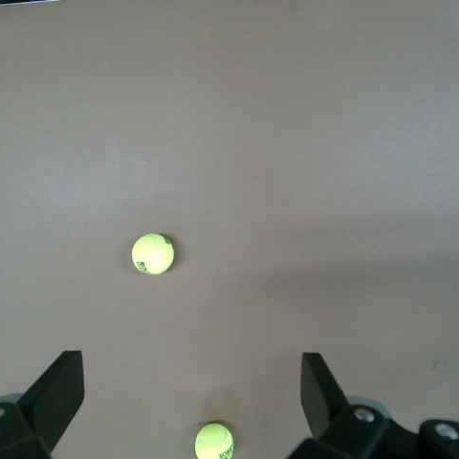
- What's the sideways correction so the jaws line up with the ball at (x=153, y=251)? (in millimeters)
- left: 90 millimetres
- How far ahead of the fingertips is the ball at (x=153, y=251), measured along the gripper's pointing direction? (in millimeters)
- 433 millimetres
